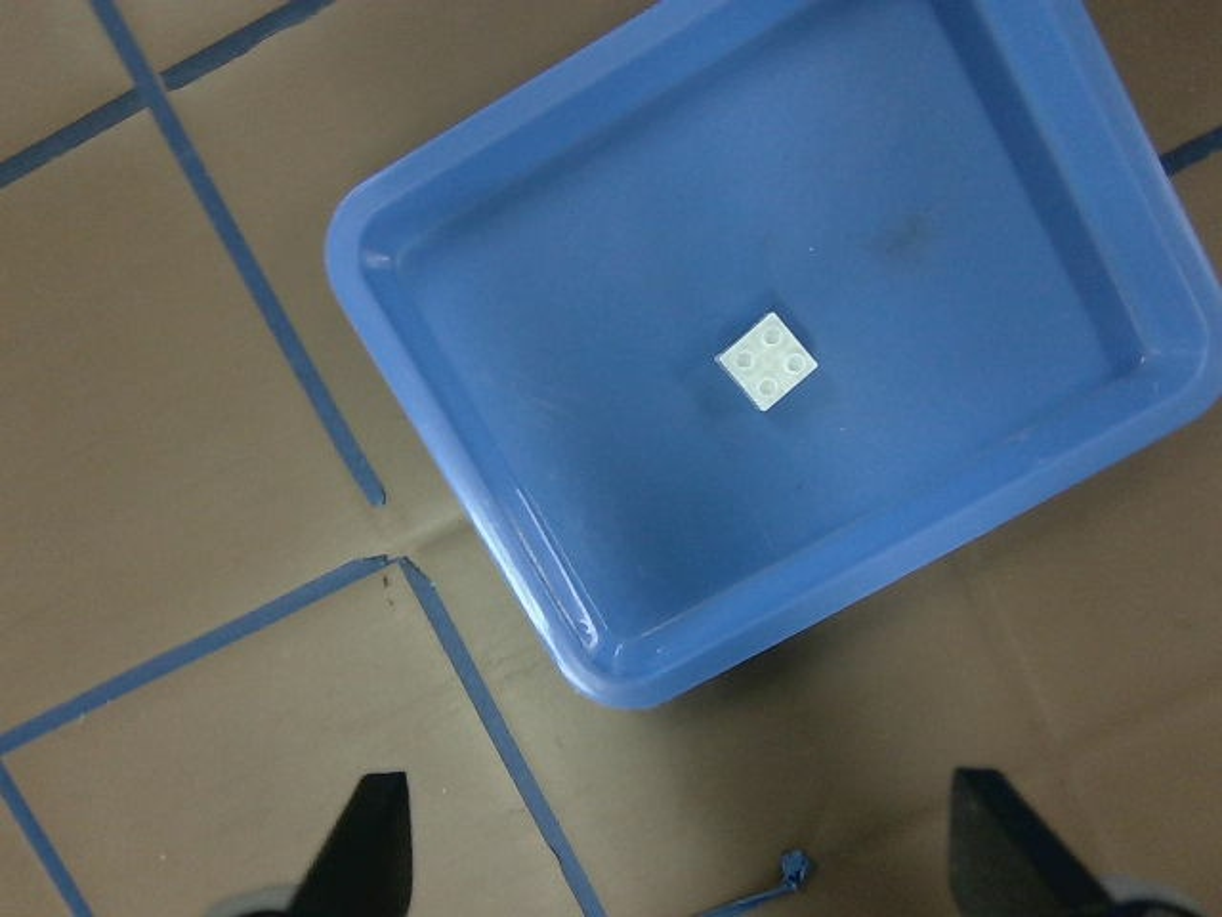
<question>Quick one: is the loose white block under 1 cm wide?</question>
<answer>no</answer>
